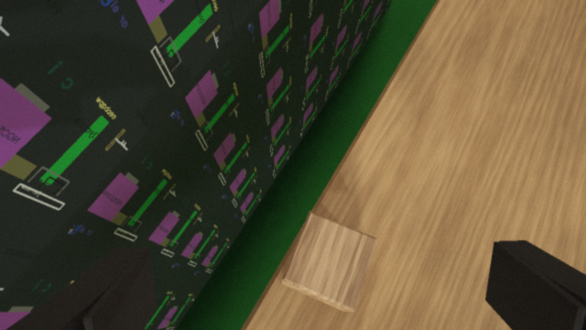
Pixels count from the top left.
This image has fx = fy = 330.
[request] between the block seen at column 330, row 262 and point column 489, row 22 which is further from camera
[reply] point column 489, row 22
[request] distance camera point column 463, row 57
[reply] 0.206 m
[request] Which is nearer to us in this shot, point column 96, row 101 or point column 370, row 14?
[reply] point column 96, row 101
[request] Distance of point column 318, row 291 relative to the block seen at column 330, row 262?
[reply] 0.012 m
[request] Is point column 318, row 291 at a shallower depth than point column 189, row 148?
[reply] yes
[request] Please report the distance between the lens and point column 321, row 77.
[reply] 0.951 m
[request] Give me the direct distance from point column 96, row 101 to point column 370, row 14.
[reply] 1.025 m
[request] Quick check: how far is point column 489, row 22 from point column 321, row 77?
[reply] 0.751 m
